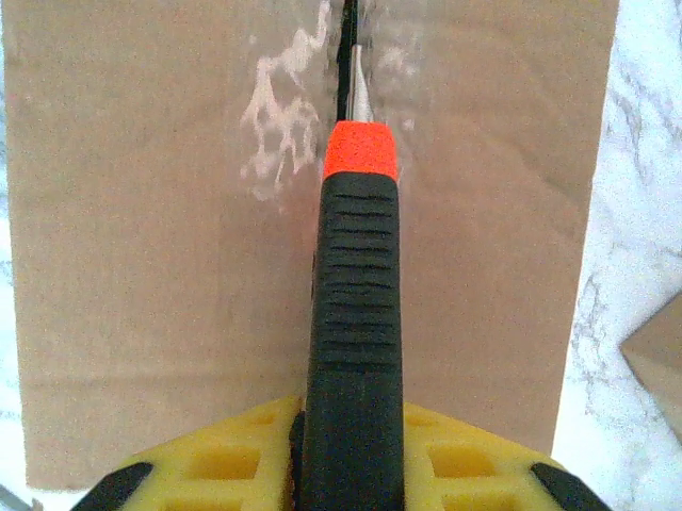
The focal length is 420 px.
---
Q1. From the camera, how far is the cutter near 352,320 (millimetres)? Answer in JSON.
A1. {"value_mm": 63}

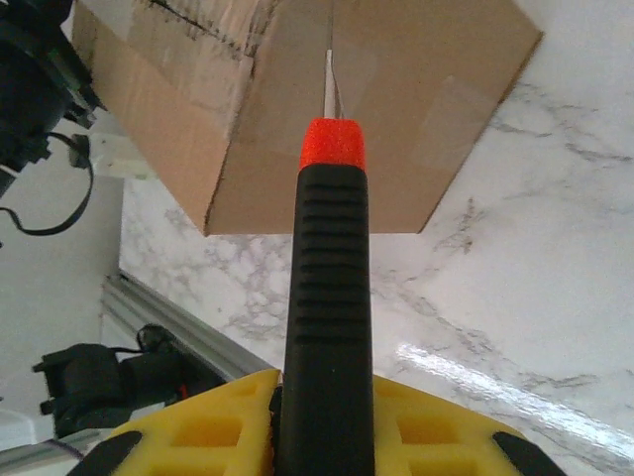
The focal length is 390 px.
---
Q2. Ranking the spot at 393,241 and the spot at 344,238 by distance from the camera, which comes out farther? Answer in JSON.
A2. {"value": "spot at 393,241"}

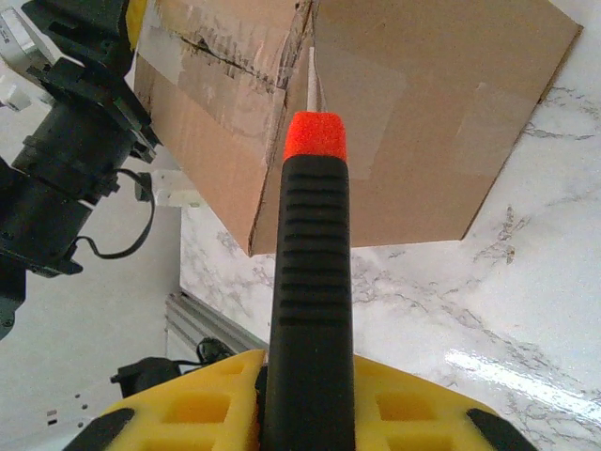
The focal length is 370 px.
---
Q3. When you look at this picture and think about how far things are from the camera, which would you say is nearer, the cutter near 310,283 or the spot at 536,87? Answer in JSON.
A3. {"value": "cutter near 310,283"}

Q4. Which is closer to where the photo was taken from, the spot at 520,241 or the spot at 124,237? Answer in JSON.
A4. {"value": "spot at 520,241"}

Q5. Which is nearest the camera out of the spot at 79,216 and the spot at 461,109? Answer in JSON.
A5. {"value": "spot at 461,109"}

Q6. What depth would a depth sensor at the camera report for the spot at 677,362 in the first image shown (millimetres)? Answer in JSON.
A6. {"value_mm": 279}

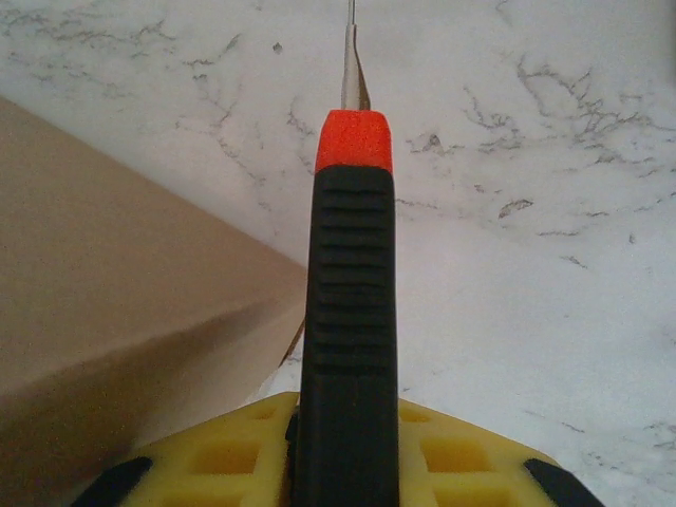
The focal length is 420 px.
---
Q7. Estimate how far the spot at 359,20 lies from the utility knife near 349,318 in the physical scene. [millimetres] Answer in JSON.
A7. {"value_mm": 168}

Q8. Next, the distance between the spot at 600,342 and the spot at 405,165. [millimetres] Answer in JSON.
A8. {"value_mm": 112}

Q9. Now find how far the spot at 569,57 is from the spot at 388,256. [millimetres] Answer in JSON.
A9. {"value_mm": 163}

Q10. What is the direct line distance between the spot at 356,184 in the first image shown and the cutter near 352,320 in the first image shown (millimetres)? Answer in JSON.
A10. {"value_mm": 23}

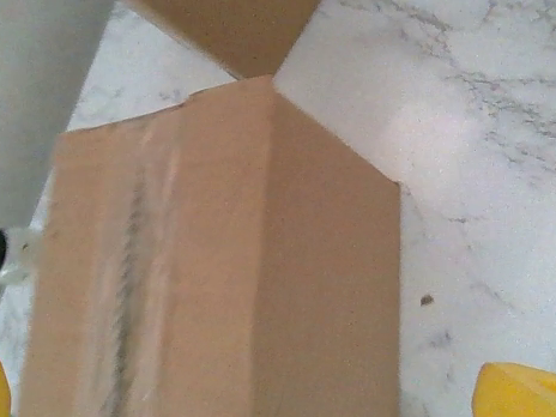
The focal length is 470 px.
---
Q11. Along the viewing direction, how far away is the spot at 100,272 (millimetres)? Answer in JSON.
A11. {"value_mm": 204}

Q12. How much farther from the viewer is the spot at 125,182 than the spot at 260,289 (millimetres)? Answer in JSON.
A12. {"value_mm": 41}

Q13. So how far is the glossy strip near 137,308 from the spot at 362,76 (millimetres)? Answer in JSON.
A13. {"value_mm": 240}

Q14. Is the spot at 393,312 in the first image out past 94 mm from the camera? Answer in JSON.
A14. {"value": false}

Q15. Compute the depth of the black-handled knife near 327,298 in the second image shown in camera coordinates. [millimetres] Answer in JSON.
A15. {"value_mm": 65}

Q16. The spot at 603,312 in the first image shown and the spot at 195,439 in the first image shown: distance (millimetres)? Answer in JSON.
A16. {"value_mm": 328}

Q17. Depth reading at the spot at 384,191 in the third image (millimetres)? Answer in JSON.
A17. {"value_mm": 179}

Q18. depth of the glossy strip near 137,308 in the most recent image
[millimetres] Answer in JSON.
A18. {"value_mm": 189}

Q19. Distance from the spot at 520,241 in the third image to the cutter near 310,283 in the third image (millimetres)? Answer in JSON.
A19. {"value_mm": 201}

